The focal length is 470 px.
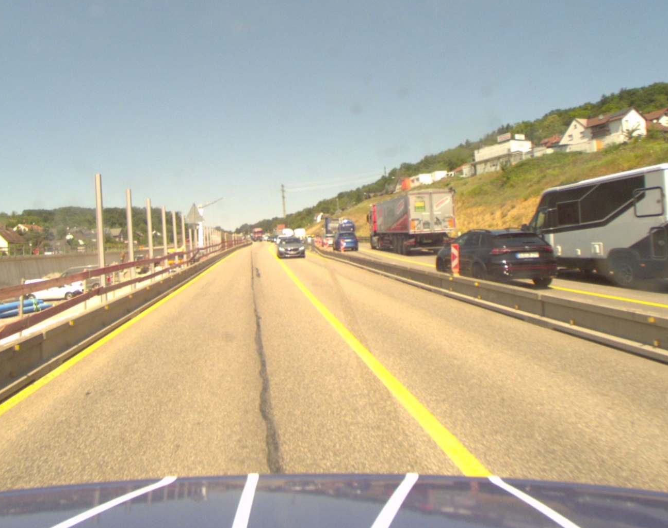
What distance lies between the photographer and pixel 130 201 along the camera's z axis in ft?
75.9

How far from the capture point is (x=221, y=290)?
14.3 m

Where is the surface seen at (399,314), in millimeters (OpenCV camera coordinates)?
(1176, 989, 9790)

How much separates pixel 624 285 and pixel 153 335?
39.6 ft

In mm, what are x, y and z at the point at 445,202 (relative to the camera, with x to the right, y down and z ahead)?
(5736, -3446, 27052)

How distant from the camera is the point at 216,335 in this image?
25.9ft

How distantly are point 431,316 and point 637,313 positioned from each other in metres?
3.54

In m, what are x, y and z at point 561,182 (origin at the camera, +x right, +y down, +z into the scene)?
(15.53, -5.87, 36.41)

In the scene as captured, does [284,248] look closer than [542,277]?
No

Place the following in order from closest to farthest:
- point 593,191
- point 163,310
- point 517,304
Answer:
point 517,304 < point 163,310 < point 593,191

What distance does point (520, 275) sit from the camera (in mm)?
11135

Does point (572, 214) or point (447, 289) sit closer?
point (447, 289)

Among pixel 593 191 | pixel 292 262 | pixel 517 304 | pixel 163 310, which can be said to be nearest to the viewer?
pixel 517 304

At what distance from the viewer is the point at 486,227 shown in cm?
4052

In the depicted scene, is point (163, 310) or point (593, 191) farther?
point (593, 191)

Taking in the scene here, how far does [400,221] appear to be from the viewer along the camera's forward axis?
29.8 m

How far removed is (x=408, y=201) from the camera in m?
27.1

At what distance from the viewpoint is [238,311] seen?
1038 cm

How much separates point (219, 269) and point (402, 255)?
11448 mm

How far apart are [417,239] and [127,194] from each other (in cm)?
1621

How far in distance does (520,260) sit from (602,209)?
10.2 ft

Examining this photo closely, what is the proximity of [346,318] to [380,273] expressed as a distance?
26.9 feet

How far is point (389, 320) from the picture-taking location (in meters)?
9.26
